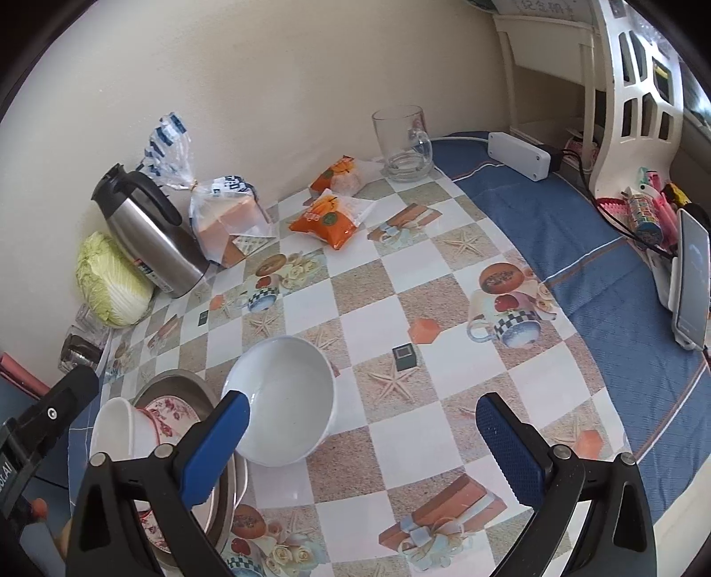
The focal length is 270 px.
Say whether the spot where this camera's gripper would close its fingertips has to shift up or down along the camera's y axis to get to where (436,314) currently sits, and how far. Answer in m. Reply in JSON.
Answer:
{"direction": "up", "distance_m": 0.035}

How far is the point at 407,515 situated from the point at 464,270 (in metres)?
0.248

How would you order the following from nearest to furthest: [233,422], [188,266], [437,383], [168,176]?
[233,422], [437,383], [168,176], [188,266]

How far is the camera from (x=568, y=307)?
0.218 meters

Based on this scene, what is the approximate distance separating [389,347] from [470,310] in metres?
0.089

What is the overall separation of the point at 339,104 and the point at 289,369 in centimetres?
45.1

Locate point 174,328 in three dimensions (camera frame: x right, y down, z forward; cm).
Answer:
(-31.6, 2.7, 38.7)

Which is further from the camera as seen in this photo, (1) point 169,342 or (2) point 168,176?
(1) point 169,342

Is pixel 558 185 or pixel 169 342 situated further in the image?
pixel 169 342

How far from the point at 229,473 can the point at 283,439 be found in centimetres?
6.6

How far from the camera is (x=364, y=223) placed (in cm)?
37.1

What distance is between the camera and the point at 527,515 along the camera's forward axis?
0.141m

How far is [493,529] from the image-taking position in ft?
0.474

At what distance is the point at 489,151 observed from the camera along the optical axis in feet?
1.230

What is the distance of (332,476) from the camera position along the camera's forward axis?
209 millimetres

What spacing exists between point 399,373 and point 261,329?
181mm

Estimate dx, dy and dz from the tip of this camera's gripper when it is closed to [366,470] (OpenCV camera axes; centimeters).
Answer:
(0.4, 9.7, 7.6)

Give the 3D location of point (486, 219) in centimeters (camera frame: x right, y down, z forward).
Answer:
(16.2, -12.0, 30.9)

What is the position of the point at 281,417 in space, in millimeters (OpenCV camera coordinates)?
(-75, 100, 240)

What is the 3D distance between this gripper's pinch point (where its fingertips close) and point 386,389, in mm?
118

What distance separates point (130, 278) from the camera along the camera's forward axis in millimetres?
394

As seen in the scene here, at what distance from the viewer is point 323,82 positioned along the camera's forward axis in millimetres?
346

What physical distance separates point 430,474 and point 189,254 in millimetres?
492

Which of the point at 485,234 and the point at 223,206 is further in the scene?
the point at 223,206

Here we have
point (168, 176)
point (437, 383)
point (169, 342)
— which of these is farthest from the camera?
point (169, 342)

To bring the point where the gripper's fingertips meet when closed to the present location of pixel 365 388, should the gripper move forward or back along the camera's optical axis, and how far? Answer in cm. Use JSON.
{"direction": "forward", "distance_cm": 11.8}

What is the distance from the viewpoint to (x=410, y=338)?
260 mm
